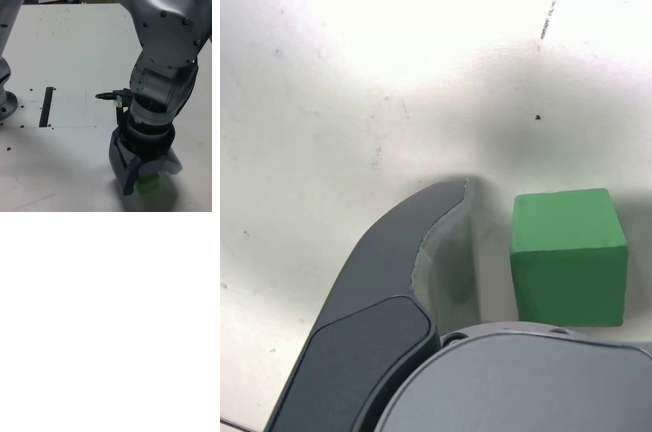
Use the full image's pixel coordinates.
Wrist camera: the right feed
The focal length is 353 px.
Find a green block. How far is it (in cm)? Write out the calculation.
Position in the image: (570, 261)
Endpoints: (510, 257), (627, 257)
Size in the image = 627 − 510 = 117 px
Actual size ≈ 3.7 cm
Depth = focal length × actual size ÷ size in the image = 353 × 3.7 ÷ 117 = 11.2 cm
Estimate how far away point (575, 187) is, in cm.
15.1
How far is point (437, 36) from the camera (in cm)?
12.7
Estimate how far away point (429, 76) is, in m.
0.135
